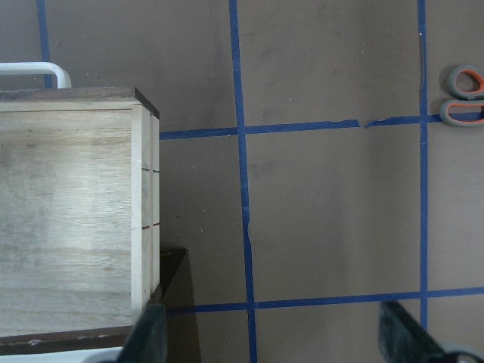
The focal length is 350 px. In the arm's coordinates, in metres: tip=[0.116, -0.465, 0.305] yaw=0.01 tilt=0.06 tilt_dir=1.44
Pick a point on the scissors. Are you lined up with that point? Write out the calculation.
Scissors: at (470, 98)
Spot straight below the gripper: (252, 215)
Error right in the picture: about 0.279 m
Error up in the picture: about 0.145 m
Picture right, in the arm's axes = (cos(yaw), sin(yaw)) = (cos(0.01), sin(0.01)) = (1.000, 0.010)
Picture up, in the arm's axes = (-sin(yaw), cos(yaw)) = (-0.010, 1.000)
Move = error right * picture right + error up * picture up = 0.279 * (1.000, 0.010) + 0.145 * (-0.010, 1.000) = (0.278, 0.148) m
Target = tip + move = (0.116, -0.465) + (0.278, 0.148) = (0.394, -0.317) m
Distance to move = sqrt(0.278^2 + 0.148^2) = 0.315 m
Lined up (within 0.02 m)? 0.315 >= 0.02, so no
